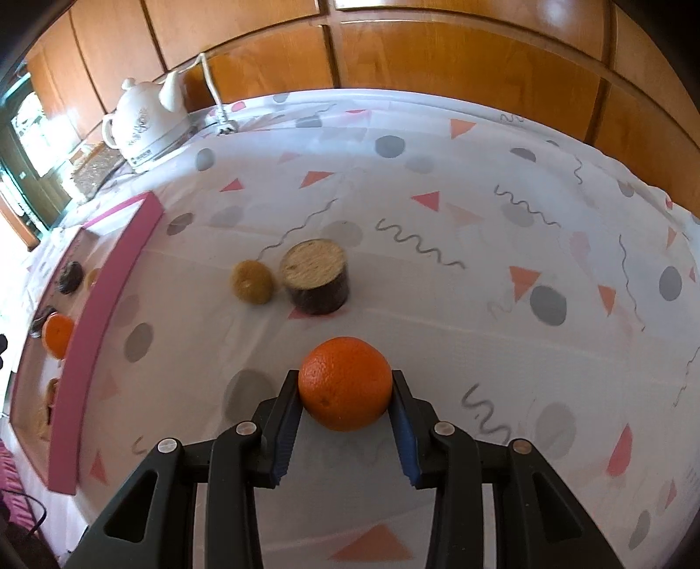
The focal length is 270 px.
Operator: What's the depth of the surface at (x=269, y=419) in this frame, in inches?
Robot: about 3.2 inches
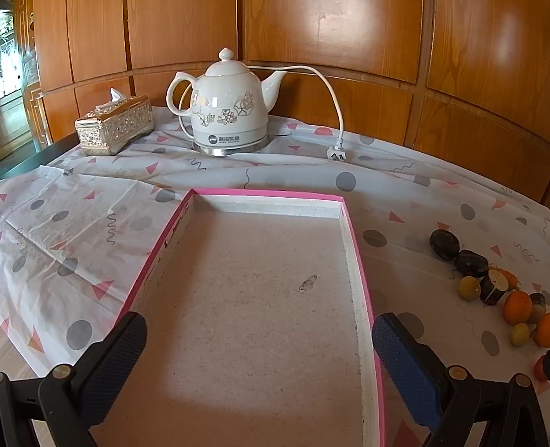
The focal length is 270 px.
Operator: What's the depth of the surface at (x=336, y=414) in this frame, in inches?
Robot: about 5.7 inches
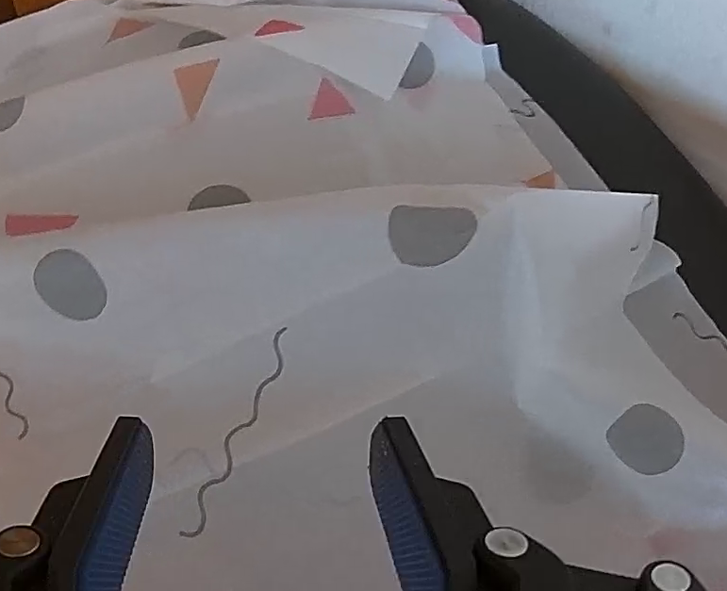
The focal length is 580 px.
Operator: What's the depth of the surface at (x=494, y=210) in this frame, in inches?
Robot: about 7.5 inches
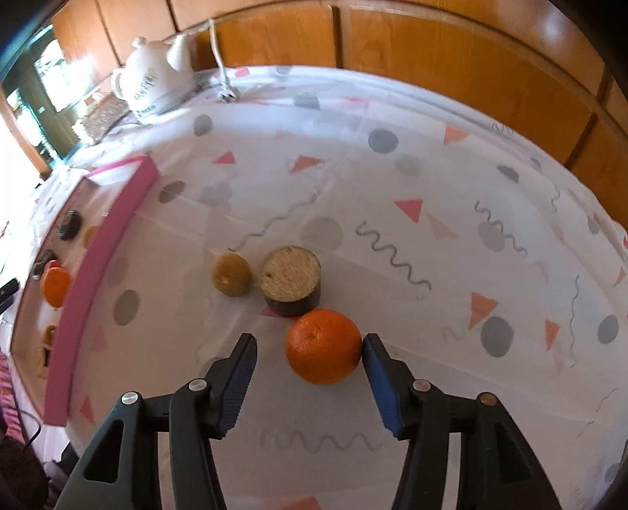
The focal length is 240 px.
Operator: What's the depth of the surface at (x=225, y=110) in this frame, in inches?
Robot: about 9.0 inches
